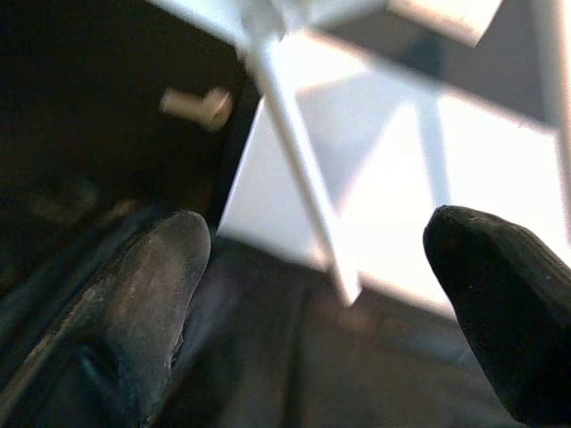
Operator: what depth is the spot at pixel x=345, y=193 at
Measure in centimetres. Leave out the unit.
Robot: 56.3
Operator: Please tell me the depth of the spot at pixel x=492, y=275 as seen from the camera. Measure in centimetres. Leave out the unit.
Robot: 7.4
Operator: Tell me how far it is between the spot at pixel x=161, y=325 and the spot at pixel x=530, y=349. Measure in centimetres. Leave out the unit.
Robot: 6.9
